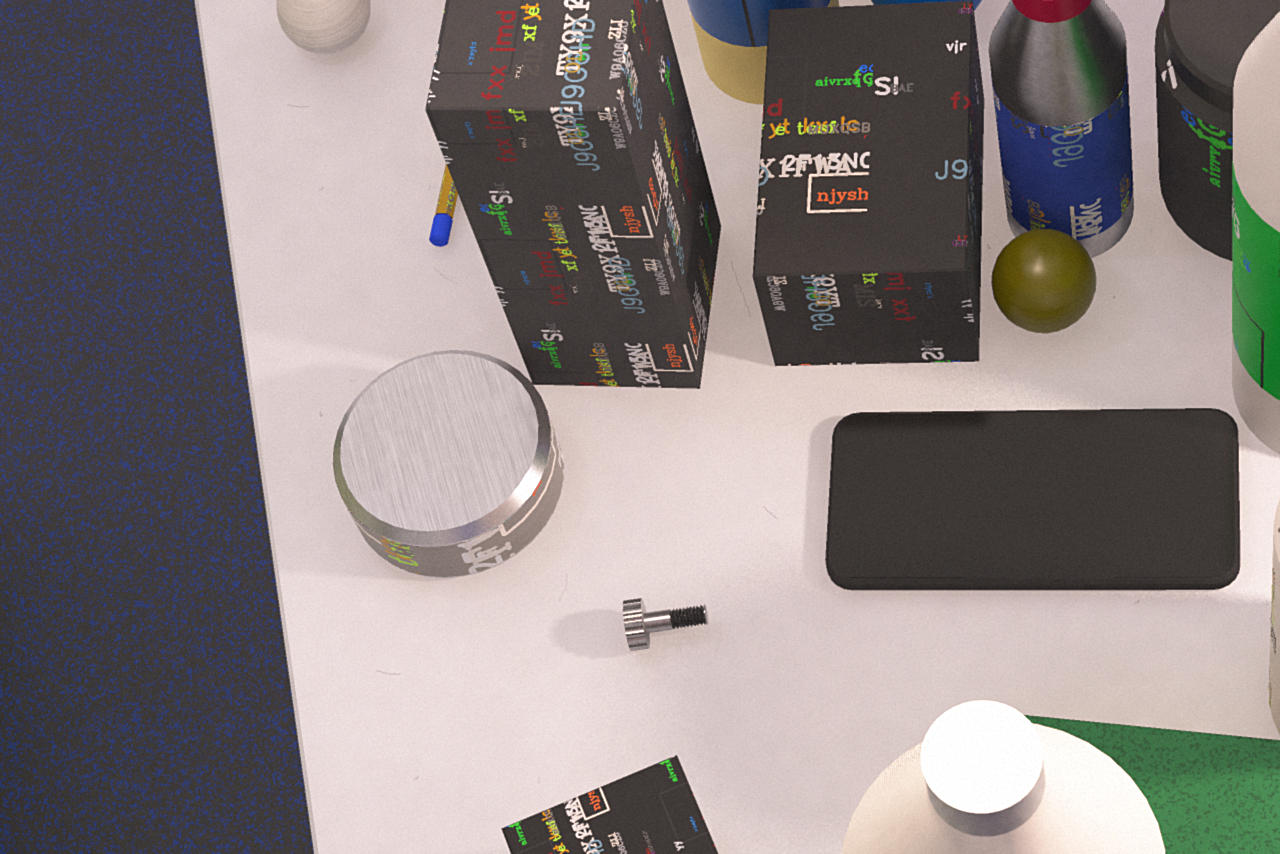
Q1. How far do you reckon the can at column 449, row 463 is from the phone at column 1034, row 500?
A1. 8.6 in

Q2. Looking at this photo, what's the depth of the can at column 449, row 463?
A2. 45.0 in

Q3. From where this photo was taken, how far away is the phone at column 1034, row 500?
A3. 44.2 in

